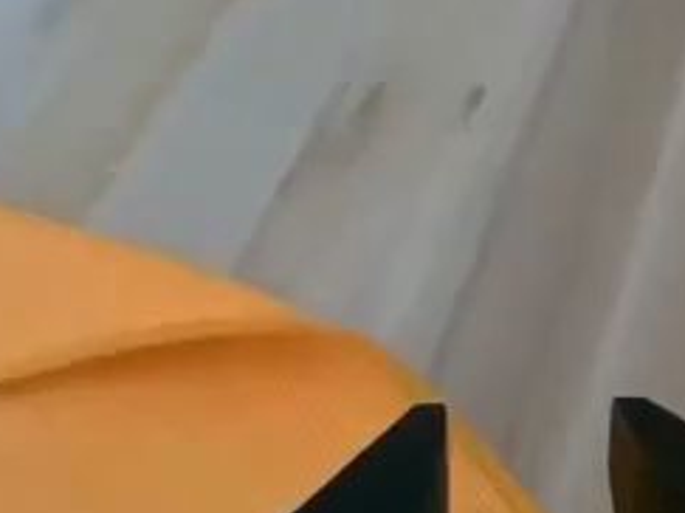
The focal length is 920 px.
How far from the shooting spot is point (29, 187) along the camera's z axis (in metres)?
0.251

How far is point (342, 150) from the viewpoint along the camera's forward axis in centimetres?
24.0

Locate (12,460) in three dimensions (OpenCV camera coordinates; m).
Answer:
(-0.070, 0.044, 0.202)

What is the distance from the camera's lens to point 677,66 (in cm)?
23.7

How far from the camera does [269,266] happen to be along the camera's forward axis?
0.224m

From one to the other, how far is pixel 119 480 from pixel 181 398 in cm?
2.1

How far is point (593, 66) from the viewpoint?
0.242m

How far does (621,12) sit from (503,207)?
0.245ft

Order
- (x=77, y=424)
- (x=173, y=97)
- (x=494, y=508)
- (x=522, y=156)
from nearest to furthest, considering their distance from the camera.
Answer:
(x=494, y=508) < (x=77, y=424) < (x=522, y=156) < (x=173, y=97)

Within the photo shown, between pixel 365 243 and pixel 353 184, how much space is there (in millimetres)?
19

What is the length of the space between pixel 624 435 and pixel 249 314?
119 millimetres

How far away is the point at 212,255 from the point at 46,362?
0.149ft

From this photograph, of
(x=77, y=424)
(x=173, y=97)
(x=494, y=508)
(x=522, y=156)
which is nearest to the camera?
(x=494, y=508)

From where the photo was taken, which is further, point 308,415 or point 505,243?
point 505,243

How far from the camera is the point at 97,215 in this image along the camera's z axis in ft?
0.791

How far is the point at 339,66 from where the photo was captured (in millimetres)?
258

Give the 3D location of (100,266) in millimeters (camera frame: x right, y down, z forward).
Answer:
(-56, 2, 219)

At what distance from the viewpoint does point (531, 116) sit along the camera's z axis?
9.28 inches

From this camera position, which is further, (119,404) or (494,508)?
(119,404)

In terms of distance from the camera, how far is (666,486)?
8.0 cm

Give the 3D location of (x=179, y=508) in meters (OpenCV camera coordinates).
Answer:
(-0.033, 0.052, 0.190)

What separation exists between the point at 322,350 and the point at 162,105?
9.9 cm
